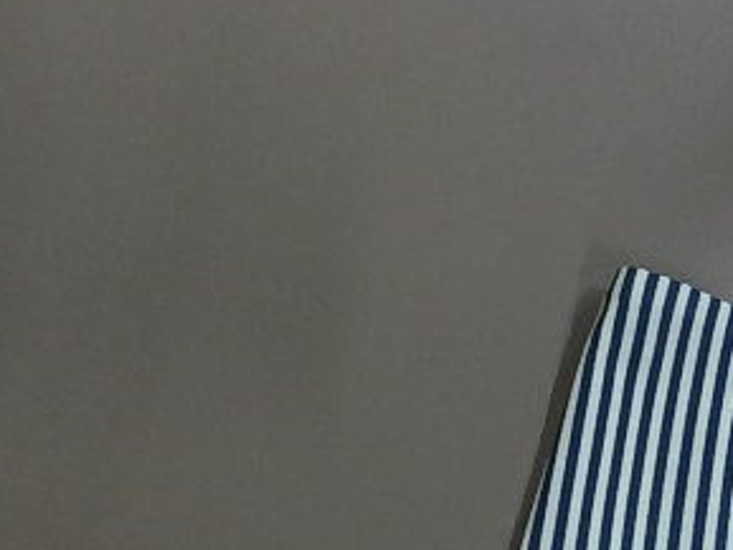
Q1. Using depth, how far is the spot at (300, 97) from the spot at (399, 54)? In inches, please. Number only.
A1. 1.3

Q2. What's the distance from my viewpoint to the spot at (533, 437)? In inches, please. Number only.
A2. 12.9

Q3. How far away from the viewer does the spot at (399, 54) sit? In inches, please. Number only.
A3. 14.3

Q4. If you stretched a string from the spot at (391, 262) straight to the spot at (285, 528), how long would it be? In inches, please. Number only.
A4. 3.2

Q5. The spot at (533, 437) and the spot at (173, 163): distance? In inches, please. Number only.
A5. 5.0

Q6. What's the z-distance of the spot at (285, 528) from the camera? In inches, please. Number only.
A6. 12.2

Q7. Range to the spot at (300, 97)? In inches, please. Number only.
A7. 13.9

